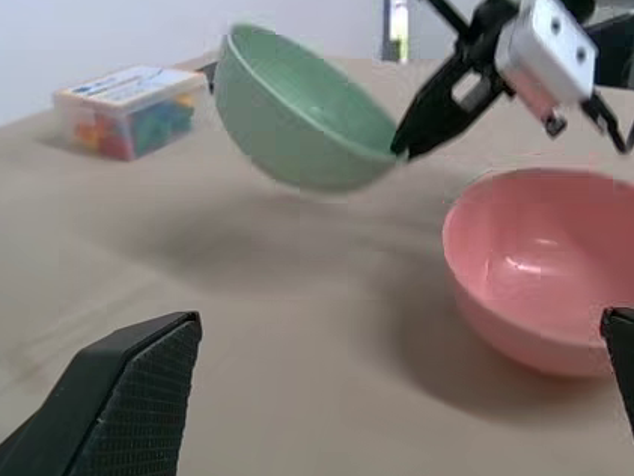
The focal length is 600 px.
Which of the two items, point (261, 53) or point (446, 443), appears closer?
point (446, 443)

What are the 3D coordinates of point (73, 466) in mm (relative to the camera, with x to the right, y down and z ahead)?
(-24, 23, 59)

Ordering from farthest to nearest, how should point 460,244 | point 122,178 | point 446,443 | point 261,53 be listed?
1. point 122,178
2. point 261,53
3. point 460,244
4. point 446,443

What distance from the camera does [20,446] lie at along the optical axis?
0.062m

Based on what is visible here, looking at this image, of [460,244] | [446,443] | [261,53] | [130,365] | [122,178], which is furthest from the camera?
[122,178]

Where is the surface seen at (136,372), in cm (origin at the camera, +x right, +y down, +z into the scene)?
(-2.2, 1.7, 7.5)

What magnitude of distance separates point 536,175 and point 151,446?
323mm

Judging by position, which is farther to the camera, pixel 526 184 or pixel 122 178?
pixel 122 178

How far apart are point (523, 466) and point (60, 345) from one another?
10.38 inches

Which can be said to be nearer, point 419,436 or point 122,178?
point 419,436

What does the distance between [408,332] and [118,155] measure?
1.245 ft

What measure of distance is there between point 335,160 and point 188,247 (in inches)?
5.51

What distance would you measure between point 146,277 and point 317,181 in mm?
135

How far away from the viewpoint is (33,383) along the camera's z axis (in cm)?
32.6

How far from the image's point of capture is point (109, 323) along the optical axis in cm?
36.6

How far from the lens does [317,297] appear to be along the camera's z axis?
365mm

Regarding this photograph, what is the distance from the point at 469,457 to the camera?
0.256 meters

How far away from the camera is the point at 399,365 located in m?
0.310

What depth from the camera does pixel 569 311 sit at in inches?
12.95

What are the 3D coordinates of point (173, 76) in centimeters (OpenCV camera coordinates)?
(-14.4, -16.4, 62.4)

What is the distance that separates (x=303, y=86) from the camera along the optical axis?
0.442 metres

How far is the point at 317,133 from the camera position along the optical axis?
336 millimetres

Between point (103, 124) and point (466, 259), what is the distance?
0.399 metres
